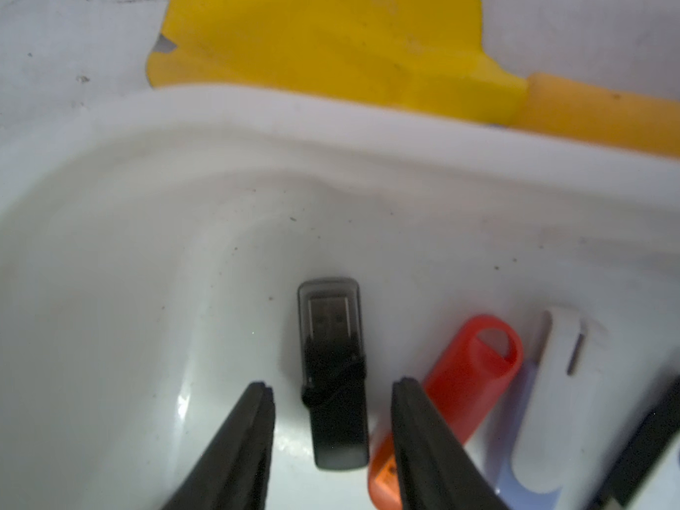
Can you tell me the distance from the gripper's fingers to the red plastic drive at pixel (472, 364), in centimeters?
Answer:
Distance is 4.1 cm.
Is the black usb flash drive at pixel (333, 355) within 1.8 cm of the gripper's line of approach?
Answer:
yes
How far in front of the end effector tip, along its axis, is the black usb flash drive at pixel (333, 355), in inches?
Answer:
The black usb flash drive at pixel (333, 355) is 0.3 in ahead.
